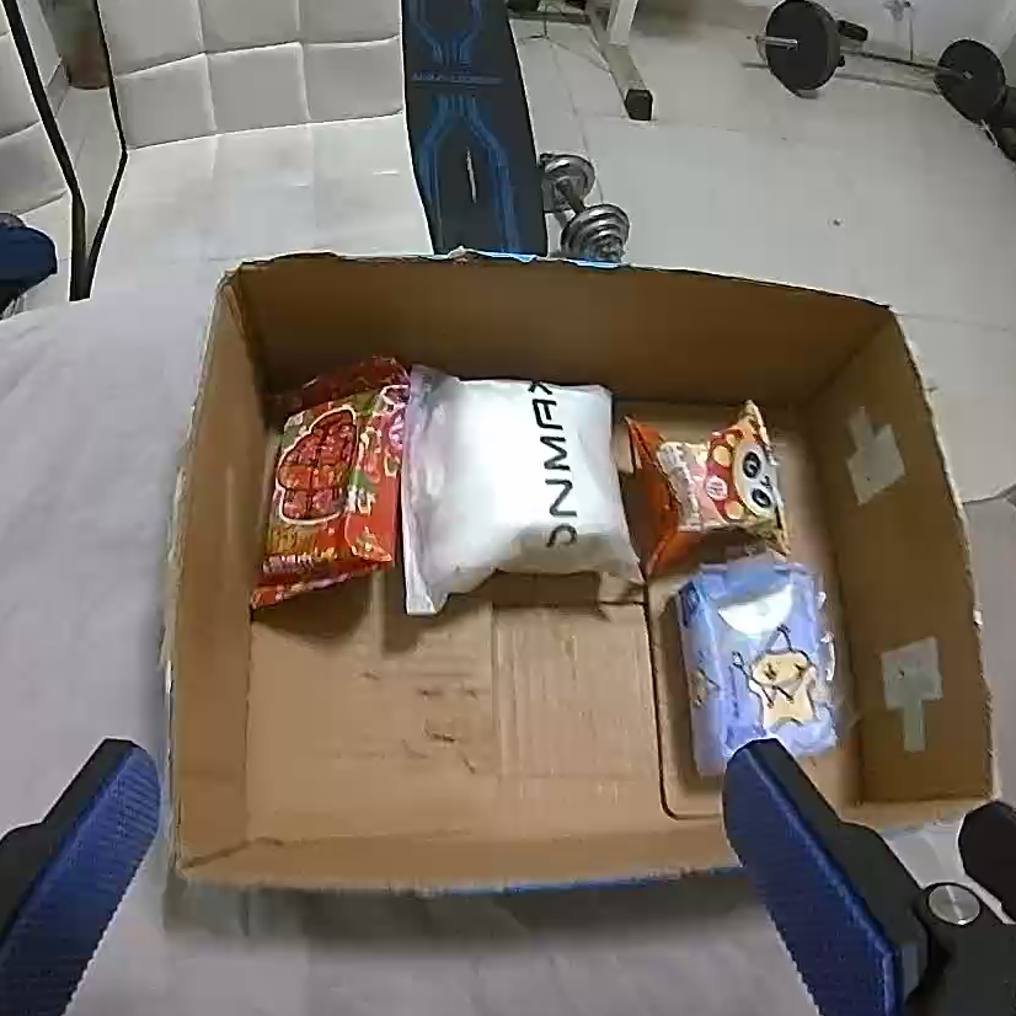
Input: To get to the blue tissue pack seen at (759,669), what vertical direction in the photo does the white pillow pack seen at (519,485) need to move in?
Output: down
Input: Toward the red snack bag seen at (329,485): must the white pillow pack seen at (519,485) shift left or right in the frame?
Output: left
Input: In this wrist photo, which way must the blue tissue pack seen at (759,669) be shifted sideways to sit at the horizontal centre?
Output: left
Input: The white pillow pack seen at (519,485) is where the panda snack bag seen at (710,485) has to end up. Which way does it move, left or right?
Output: left
